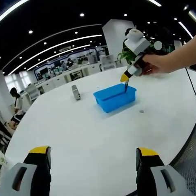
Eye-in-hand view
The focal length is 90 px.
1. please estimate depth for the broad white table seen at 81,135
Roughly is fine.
262 mm
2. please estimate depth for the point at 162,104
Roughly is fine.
291 mm
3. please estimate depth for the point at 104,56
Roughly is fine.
2769 mm
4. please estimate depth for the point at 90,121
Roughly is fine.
316 mm
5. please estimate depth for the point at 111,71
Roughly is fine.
1015 mm
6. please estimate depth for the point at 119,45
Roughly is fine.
2779 mm
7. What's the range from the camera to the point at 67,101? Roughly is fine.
537 mm
